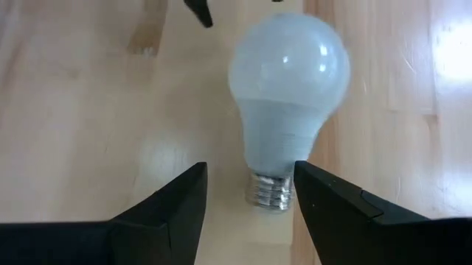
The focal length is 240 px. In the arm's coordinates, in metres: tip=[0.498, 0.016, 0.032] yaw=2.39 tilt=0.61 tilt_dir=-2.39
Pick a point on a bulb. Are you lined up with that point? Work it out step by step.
Bulb: at (290, 70)
Going straight down, the gripper lands at: (256, 171)
Error right in the picture ≈ 0.013 m
Error up in the picture ≈ 0.041 m
Picture right, in the arm's axes = (cos(yaw), sin(yaw)) = (cos(2.39), sin(2.39)) = (-0.731, 0.683)
Picture up, in the arm's axes = (-sin(yaw), cos(yaw)) = (-0.683, -0.731)
Move = error right × picture right + error up × picture up = 0.013 × (-0.731, 0.683) + 0.041 × (-0.683, -0.731) = (-0.038, -0.021) m
New position = tip + move = (0.498, 0.016) + (-0.038, -0.021) = (0.460, -0.005) m
Length of the move = √((-0.038)² + (-0.021)²) = 0.043 m
Lined up (within 0.02 m)? 0.043 ≥ 0.02, so no
